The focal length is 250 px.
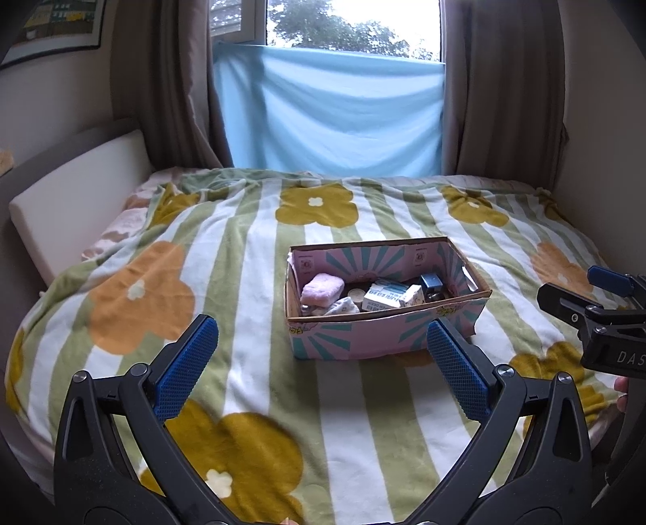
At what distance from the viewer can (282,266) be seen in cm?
53.0

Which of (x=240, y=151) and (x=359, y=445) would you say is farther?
(x=240, y=151)

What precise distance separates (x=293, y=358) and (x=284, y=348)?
25 mm

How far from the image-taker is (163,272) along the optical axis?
454 mm

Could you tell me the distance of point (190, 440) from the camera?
248 millimetres

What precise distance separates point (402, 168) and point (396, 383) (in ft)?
3.458

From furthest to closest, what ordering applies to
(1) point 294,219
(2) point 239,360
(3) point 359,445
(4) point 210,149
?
(4) point 210,149 → (1) point 294,219 → (2) point 239,360 → (3) point 359,445

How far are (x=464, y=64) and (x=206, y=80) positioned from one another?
1.176 m

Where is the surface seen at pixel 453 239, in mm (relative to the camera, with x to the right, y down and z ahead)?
(361, -36, 627)

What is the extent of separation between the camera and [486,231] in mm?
660

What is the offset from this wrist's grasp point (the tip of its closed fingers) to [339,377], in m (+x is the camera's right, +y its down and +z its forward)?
(0.025, 0.156, 0.215)

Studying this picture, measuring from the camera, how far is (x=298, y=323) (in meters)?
0.318

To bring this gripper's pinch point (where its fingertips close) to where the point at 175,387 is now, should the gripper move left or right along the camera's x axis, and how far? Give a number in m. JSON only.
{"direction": "left", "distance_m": 0.056}

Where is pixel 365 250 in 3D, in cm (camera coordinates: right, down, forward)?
(7.8, -0.3, 45.4)

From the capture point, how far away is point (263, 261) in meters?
0.539

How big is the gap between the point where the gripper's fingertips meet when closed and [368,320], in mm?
199

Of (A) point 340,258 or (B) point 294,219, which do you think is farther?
(B) point 294,219

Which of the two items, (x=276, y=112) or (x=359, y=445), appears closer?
(x=359, y=445)

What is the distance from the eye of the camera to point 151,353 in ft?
1.076

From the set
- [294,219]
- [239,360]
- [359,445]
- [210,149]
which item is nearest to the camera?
[359,445]

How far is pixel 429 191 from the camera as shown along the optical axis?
0.875m

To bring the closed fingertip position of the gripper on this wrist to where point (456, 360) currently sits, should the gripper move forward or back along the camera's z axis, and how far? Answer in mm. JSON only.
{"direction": "back", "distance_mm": 46}

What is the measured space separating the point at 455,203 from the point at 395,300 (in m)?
0.585

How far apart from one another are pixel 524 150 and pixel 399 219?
0.921 meters

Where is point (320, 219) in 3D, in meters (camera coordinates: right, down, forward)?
(-0.009, -0.093, 0.695)

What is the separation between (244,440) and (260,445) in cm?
2.4

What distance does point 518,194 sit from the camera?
2.835 ft
